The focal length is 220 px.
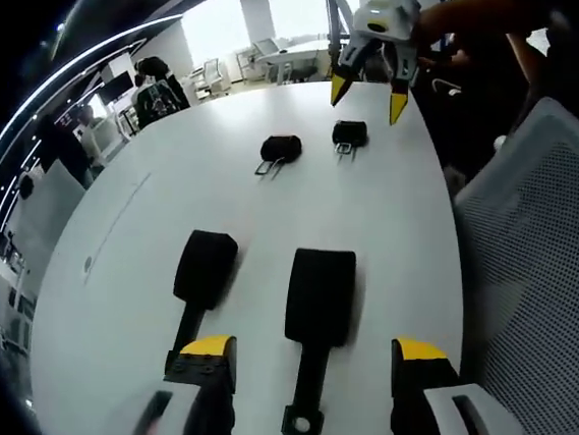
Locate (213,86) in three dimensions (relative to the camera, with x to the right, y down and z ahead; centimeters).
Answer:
(-137.7, -229.8, 310.8)

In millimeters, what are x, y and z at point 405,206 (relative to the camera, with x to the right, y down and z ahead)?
(122, -14, 205)

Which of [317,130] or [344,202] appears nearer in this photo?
[344,202]

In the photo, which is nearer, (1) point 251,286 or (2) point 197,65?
(1) point 251,286

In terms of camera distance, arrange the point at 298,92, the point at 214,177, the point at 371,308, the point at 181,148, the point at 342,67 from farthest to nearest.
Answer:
the point at 298,92 → the point at 181,148 → the point at 214,177 → the point at 342,67 → the point at 371,308

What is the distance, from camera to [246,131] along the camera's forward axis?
379 mm

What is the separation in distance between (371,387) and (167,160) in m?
0.492

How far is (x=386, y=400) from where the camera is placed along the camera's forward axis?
102 mm

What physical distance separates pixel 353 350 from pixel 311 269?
2.82 inches

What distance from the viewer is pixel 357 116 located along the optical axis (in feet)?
1.135

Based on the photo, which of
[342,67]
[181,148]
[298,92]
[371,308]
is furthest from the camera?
[298,92]

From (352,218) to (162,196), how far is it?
29.6cm

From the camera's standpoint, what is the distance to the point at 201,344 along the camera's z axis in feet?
0.269

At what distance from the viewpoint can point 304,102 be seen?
43.0 cm

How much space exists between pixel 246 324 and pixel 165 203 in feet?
0.773

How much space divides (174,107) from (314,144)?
6.942 ft

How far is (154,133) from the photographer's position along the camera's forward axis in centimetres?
57.9

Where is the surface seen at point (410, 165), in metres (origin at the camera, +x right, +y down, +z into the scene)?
(0.154, -0.070, 0.243)

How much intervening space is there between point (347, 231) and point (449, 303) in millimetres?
117

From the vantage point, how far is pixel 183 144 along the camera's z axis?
1.395 ft

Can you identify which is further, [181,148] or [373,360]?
[181,148]

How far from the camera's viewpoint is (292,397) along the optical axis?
12.0cm

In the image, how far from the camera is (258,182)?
273 mm
